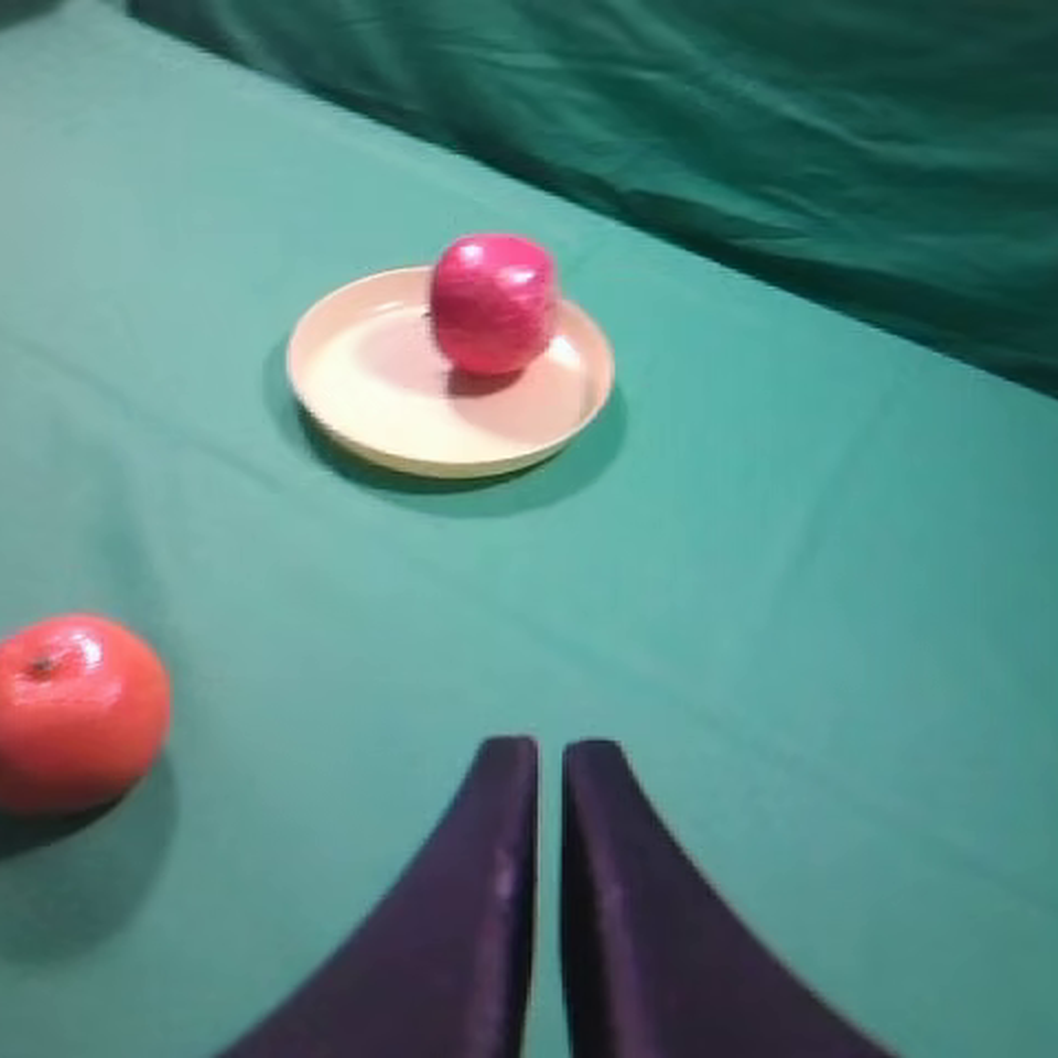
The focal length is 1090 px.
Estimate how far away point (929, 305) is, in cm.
74.6
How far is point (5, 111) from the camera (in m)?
0.820
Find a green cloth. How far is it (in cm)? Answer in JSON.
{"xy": [898, 574], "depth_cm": 57.2}
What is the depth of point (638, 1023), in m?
0.069
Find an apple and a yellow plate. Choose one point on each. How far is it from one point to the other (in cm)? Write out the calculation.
Apple: pixel (492, 303), depth ~ 58.4 cm
Yellow plate: pixel (380, 397), depth ~ 62.4 cm
Gap across the image ~ 8.1 cm
Depth gap = 62.4 - 58.4 = 4.0 cm
Distance = sqrt(gap across the image**2 + depth gap**2) = sqrt(8.1**2 + 4.0**2) = 9.0 cm
